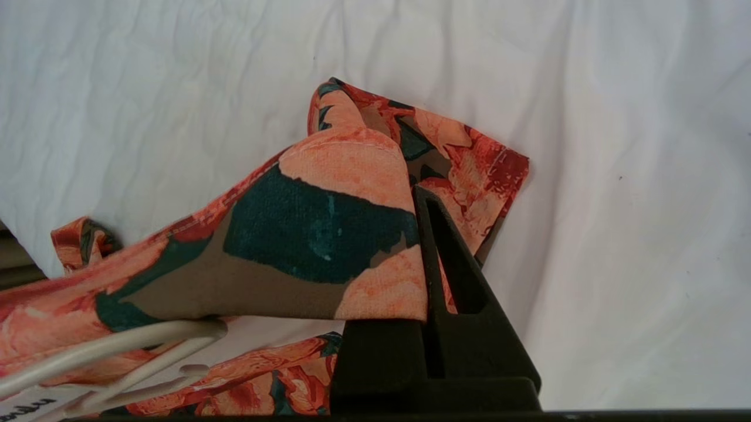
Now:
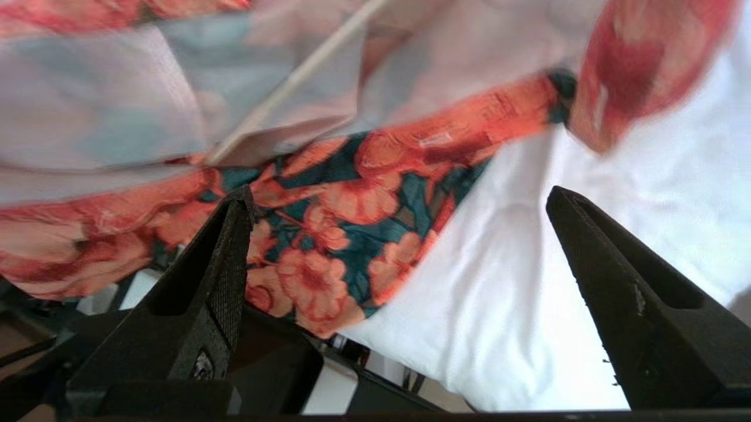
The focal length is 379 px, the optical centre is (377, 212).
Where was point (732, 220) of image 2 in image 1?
out of view
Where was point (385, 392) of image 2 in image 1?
out of view
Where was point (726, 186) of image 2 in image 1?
out of view
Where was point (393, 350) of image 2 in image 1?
out of view
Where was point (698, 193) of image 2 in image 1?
out of view
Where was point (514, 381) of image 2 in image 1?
out of view
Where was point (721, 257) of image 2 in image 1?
out of view
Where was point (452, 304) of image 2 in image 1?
out of view
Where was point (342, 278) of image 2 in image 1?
out of view
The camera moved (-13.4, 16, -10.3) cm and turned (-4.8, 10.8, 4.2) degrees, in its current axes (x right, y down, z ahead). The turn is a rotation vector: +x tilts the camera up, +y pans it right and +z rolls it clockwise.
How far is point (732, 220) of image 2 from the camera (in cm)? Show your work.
Match in image 1: out of view, so can't triangulate
Estimated depth ≈ 33.4 cm
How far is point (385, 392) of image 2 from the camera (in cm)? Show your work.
Match in image 1: out of view, so can't triangulate
Estimated depth ≈ 48.2 cm
